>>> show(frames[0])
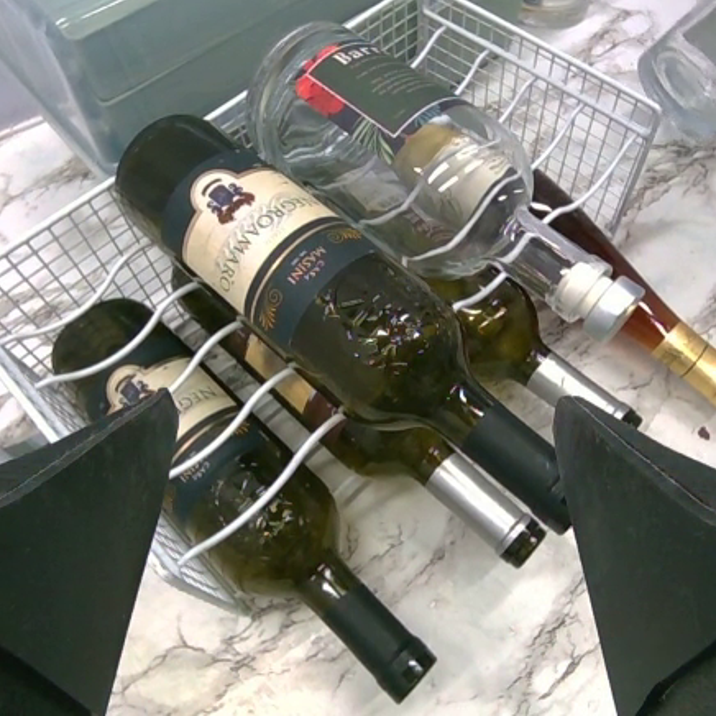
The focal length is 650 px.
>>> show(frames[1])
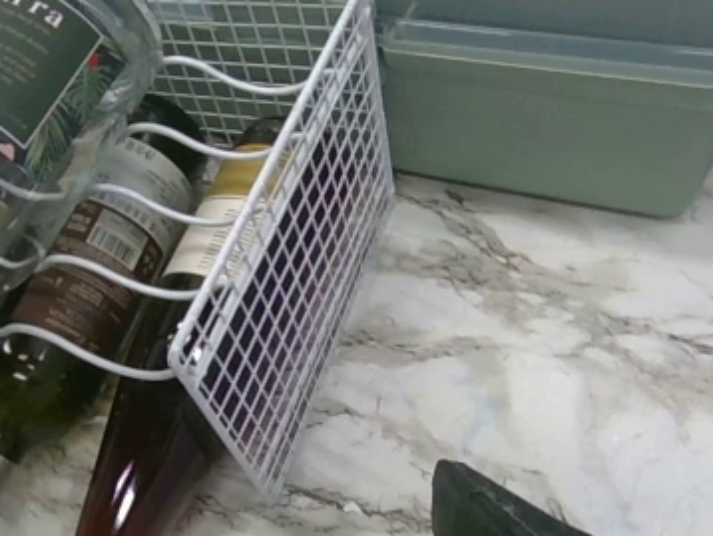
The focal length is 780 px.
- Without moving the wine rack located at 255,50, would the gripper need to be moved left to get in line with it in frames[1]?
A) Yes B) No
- B) No
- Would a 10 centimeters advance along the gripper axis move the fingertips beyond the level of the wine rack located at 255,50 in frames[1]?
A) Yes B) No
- B) No
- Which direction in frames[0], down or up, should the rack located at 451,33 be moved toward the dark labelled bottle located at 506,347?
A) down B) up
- A) down
